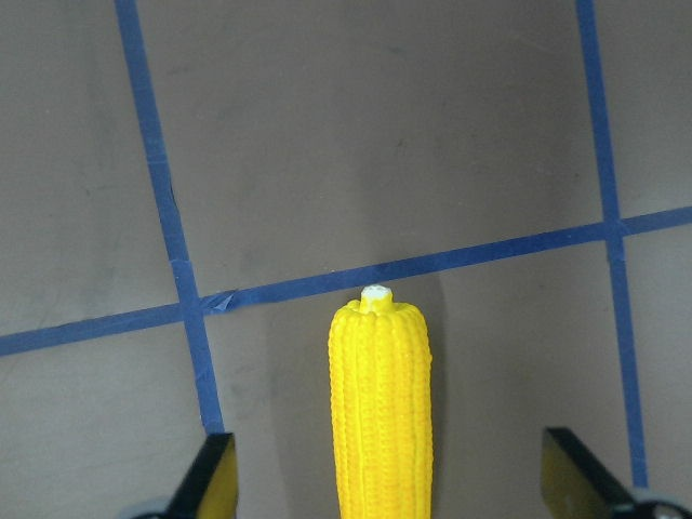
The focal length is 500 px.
The forward offset of the corn near 381,357 from the gripper's fingertips along the approach axis is 6.9 cm.
From the hand camera's perspective, the corn near 381,357 is offset from the gripper centerline by 0.7 cm up.
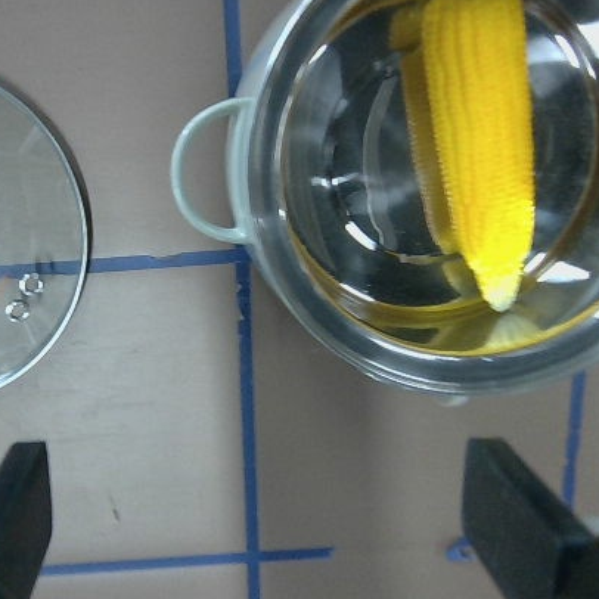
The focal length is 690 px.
The forward offset of the corn near 474,22 from the gripper's fingertips along the approach axis is 22.8 cm.
From the hand camera's perspective, the corn near 474,22 is offset from the gripper centerline by 13.2 cm up.
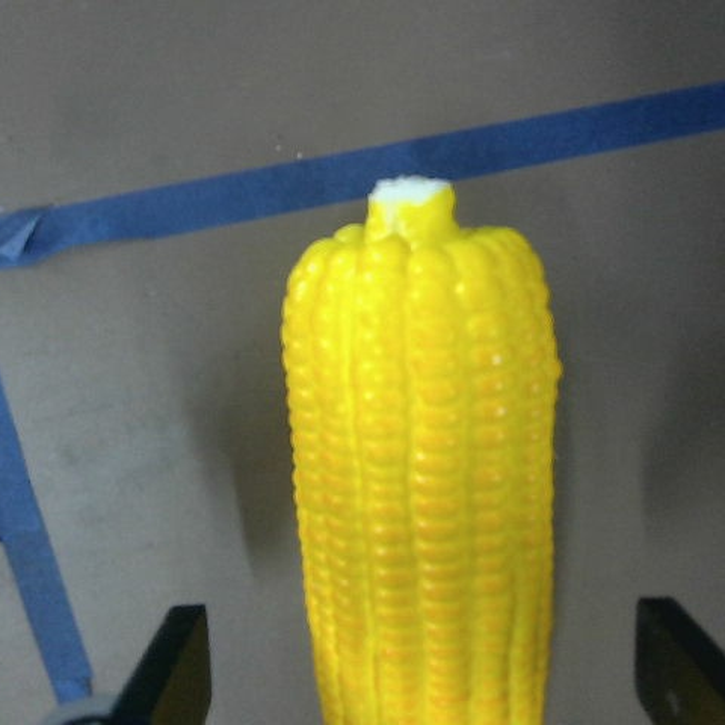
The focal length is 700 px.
From the hand camera's perspective, the corn near 420,348 is offset from the gripper centerline by 6.5 cm up.
